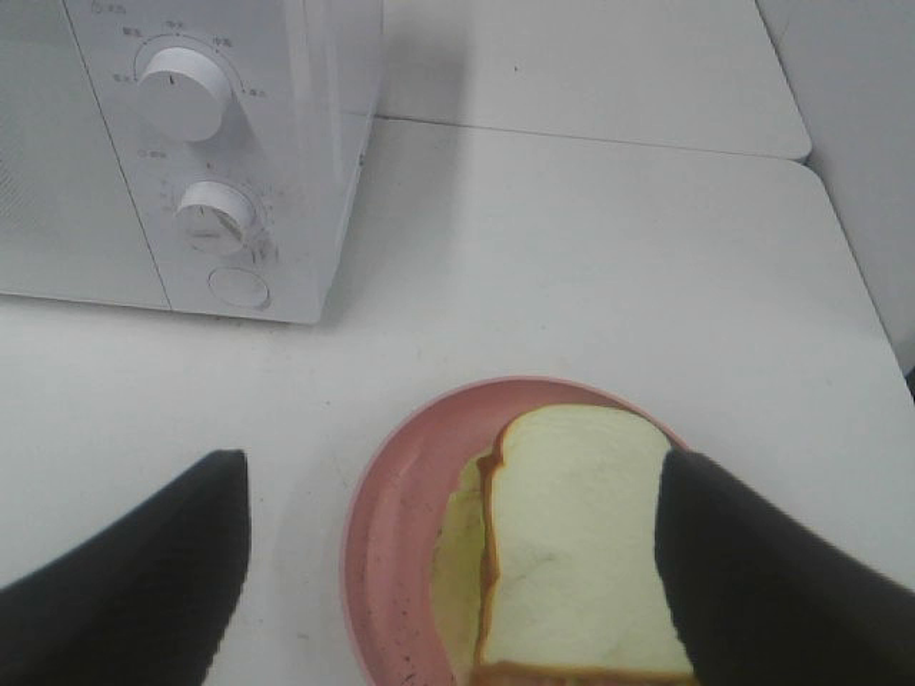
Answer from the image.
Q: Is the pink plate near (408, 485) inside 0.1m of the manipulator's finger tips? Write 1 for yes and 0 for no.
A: 0
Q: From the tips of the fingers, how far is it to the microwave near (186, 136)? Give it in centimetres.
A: 26.2
